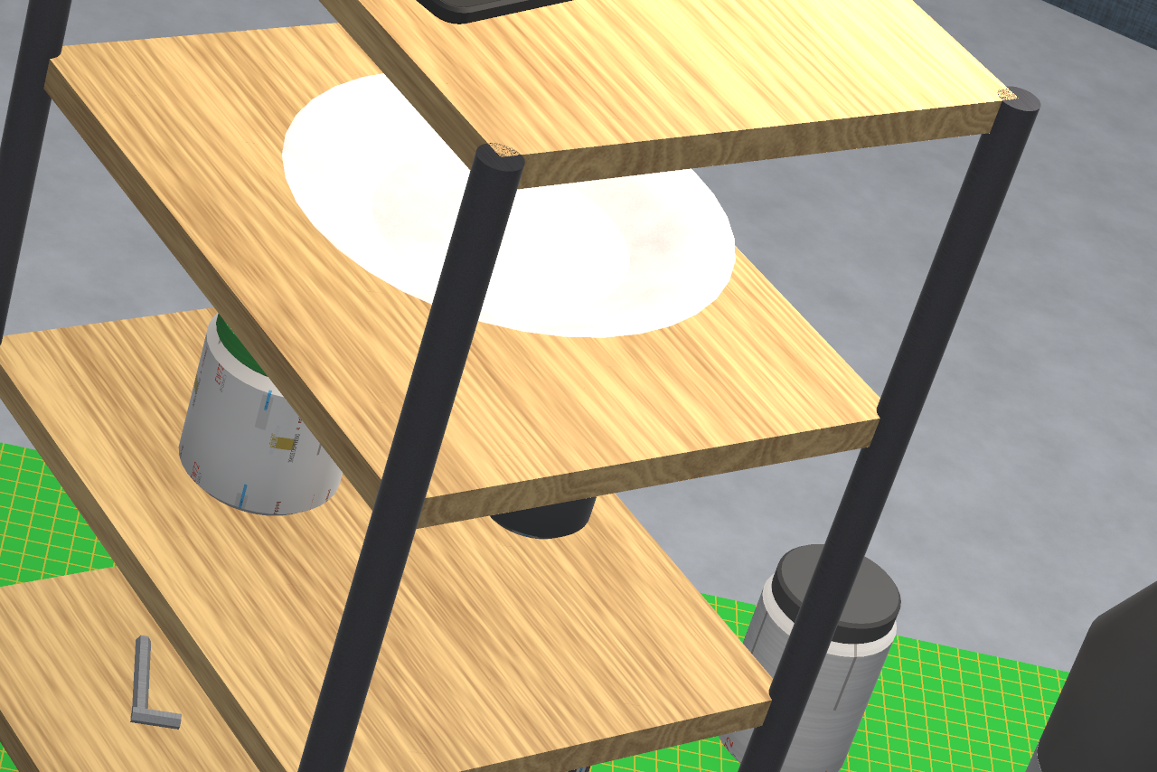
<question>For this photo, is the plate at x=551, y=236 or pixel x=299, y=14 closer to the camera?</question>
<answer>the plate at x=551, y=236</answer>
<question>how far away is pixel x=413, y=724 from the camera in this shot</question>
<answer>5.4 ft</answer>
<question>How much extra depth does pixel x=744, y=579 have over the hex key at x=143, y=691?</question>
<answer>4.5 ft</answer>
